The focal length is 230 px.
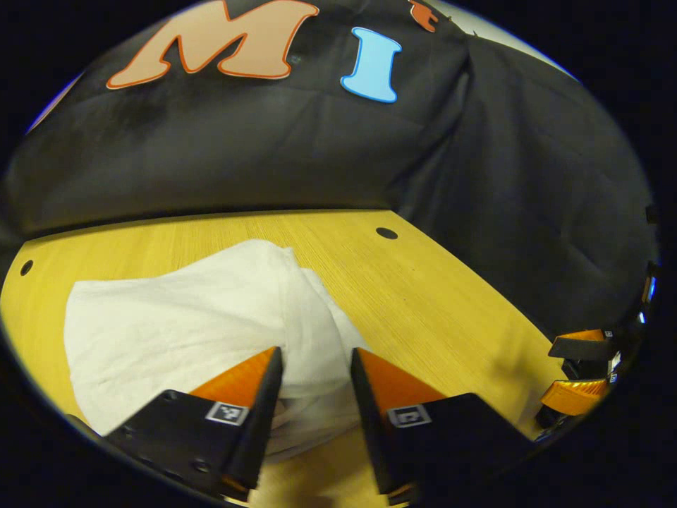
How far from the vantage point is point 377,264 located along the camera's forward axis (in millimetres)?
401

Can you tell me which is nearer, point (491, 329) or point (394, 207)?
point (491, 329)

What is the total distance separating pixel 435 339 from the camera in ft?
0.917

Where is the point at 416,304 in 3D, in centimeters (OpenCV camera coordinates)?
(12.4, 8.9, 33.5)

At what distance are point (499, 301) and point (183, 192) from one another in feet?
2.281

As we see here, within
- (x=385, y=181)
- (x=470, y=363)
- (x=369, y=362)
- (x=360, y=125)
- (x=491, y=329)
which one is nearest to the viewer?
(x=369, y=362)

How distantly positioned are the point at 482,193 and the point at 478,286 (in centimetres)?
38.3

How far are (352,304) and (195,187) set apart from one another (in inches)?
13.91

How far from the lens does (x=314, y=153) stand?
423mm

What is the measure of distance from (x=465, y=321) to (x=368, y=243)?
0.834 feet

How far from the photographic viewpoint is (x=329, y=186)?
497mm

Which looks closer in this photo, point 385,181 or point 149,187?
point 149,187

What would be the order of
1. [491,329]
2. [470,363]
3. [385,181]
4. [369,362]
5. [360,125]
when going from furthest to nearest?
[385,181], [360,125], [491,329], [470,363], [369,362]

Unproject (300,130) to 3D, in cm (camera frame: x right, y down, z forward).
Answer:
(-7.0, -27.3, 37.3)

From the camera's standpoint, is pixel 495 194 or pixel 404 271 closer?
pixel 404 271

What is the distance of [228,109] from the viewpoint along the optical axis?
0.273 meters

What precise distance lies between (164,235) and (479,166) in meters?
0.843

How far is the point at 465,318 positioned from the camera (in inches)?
13.06

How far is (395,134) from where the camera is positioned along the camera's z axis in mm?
488

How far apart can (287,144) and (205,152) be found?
0.511 feet

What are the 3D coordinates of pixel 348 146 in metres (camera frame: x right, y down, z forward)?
(0.026, -0.270, 0.449)

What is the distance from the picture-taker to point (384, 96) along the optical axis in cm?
40.2

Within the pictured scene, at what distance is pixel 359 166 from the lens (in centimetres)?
50.0
